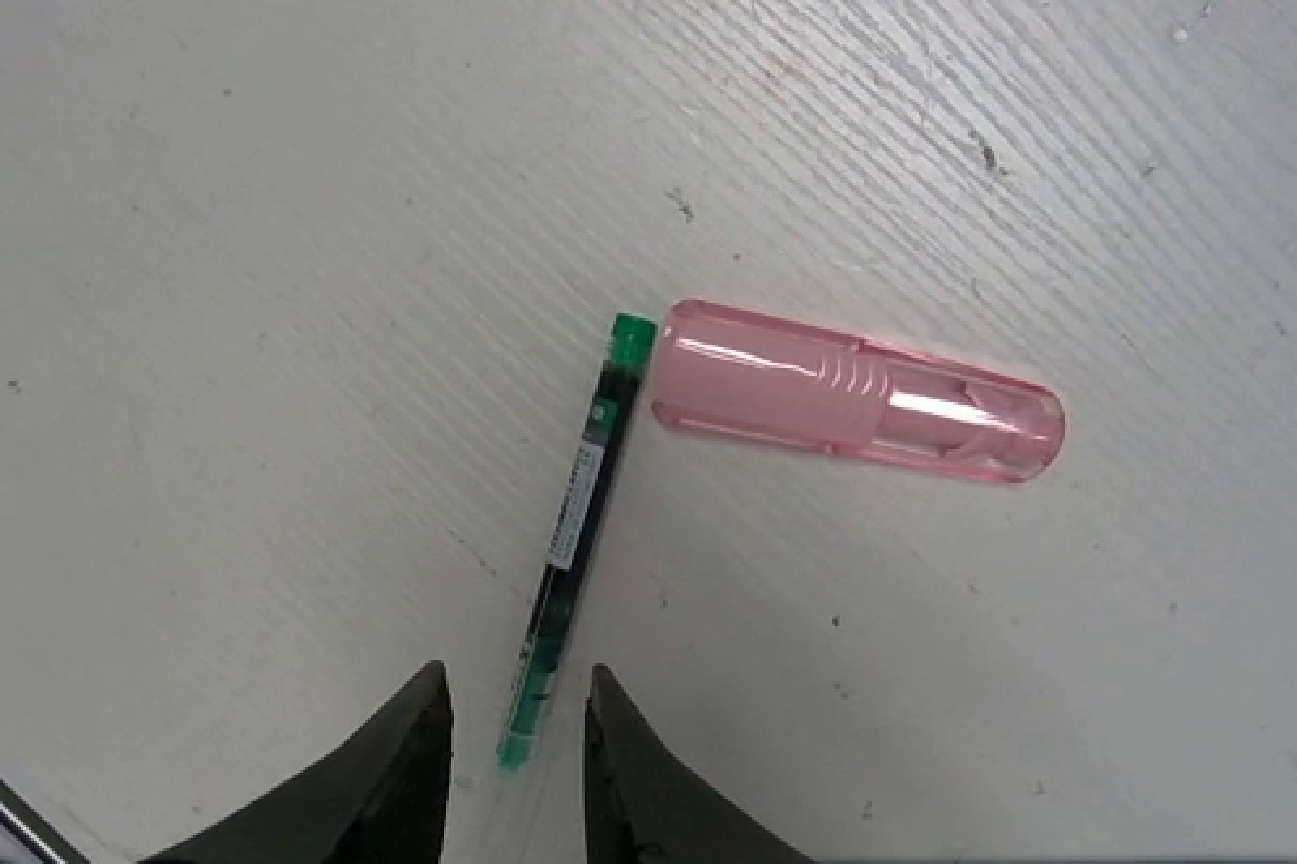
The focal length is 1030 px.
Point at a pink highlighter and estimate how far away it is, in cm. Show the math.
Pixel: (859, 418)
Edge pixels: (654, 358), (1062, 431)
Size in the image = √((1062 − 654)² + (431 − 358)²) = 414 px
Actual size ≈ 8.5 cm
Distance = focal length × actual size / size in the image = 1030 × 8.5 / 414 = 21.1 cm
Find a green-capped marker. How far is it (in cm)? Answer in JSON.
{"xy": [570, 520], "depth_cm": 23.5}
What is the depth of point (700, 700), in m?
0.247
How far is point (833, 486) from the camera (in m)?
0.228
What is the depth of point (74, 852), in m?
0.302
